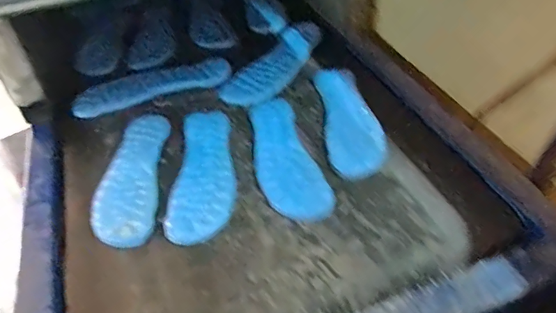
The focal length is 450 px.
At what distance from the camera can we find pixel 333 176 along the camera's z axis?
0.586 metres

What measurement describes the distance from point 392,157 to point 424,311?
0.226 meters

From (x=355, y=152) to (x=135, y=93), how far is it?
0.392m

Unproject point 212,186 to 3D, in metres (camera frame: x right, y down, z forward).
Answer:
(-0.084, 0.038, 0.583)

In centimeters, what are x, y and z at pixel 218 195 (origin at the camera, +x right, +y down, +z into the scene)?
(-7.5, 5.0, 57.3)

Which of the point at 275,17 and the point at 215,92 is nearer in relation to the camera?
the point at 215,92

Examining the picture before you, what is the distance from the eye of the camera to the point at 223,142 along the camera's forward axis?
649 mm

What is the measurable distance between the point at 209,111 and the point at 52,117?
304mm

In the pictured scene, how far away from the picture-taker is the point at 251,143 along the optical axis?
2.126 feet

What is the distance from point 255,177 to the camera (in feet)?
1.955

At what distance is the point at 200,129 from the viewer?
67.4 centimetres

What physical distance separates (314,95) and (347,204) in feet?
0.726

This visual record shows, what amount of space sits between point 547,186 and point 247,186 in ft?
1.178

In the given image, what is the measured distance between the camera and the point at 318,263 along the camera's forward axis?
49.4 centimetres

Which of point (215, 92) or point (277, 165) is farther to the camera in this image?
point (215, 92)

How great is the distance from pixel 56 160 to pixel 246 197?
0.955 ft

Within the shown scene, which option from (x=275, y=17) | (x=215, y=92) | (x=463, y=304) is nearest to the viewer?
(x=463, y=304)

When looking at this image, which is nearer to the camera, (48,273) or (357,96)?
(48,273)

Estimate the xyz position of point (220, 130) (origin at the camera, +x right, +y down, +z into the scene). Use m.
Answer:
(-0.085, -0.038, 0.672)

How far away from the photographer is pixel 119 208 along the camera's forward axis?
0.569m

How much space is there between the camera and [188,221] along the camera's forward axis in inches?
21.56

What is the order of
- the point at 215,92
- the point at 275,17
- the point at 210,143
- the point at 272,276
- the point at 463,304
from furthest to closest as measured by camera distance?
the point at 275,17
the point at 215,92
the point at 210,143
the point at 272,276
the point at 463,304

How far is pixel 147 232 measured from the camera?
21.54 inches
